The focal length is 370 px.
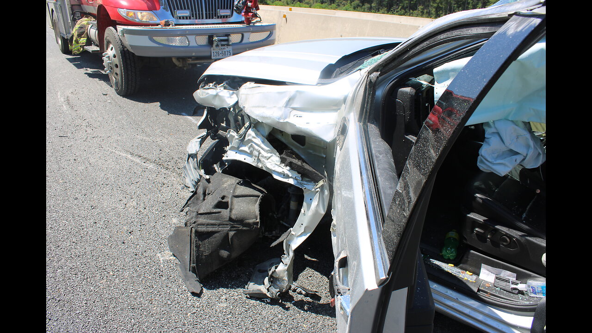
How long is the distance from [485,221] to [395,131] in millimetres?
670

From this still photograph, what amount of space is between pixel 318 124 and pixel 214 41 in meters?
3.76

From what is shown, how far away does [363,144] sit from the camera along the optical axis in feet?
5.34

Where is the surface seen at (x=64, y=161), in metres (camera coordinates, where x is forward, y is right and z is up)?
(3.91, -2.45, 0.05)

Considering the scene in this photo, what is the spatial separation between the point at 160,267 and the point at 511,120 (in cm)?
228

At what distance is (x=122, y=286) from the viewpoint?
2.39m

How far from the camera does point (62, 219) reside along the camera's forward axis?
302 centimetres

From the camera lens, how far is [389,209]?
3.73 ft

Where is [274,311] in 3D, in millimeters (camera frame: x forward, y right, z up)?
(2227, -127, -871)

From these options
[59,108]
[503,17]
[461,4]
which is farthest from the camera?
[461,4]

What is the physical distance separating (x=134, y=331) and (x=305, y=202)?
121cm

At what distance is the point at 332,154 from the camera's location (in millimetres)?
2168

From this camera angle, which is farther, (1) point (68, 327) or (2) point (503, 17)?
(1) point (68, 327)

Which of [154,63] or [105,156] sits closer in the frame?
[105,156]

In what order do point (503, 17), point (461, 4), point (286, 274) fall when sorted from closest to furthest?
1. point (503, 17)
2. point (286, 274)
3. point (461, 4)

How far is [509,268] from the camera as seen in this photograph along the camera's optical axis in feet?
6.14

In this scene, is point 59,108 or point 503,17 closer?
point 503,17

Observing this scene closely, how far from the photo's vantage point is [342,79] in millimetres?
2156

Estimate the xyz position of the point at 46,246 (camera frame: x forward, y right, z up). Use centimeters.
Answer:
(272, -183, -59)

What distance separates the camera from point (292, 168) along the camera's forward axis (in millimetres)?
2318

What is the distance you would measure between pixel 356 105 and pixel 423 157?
936 mm

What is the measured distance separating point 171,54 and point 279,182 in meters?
3.18

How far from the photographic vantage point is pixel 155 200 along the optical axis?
129 inches
